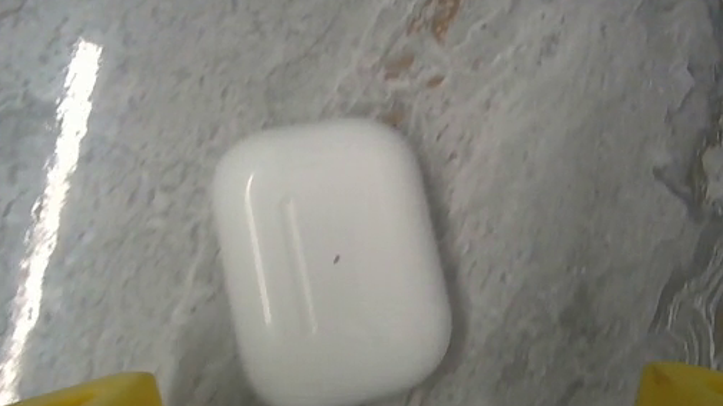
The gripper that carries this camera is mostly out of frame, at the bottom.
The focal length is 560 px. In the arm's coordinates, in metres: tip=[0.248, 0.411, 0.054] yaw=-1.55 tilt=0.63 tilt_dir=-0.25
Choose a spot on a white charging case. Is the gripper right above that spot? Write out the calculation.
White charging case: pixel (341, 310)
Going straight down, the gripper lands at: (381, 374)
Gap right in the image ≈ -0.008 m
Gap up in the image ≈ 0.013 m
Image right, in the arm's axes = (cos(yaw), sin(yaw)) = (cos(-1.55), sin(-1.55)) = (0.021, -1.000)
Image up, in the arm's axes = (-sin(yaw), cos(yaw)) = (1.000, 0.021)
Move = gap right * image right + gap up * image up = -0.008 * (0.021, -1.000) + 0.013 * (1.000, 0.021) = (0.013, 0.008) m
New position = tip + move = (0.248, 0.411) + (0.013, 0.008) = (0.261, 0.419) m
Distance to move = sqrt(0.013^2 + 0.008^2) = 0.015 m
Lined up (within 0.02 m)? 0.015 < 0.02, so yes
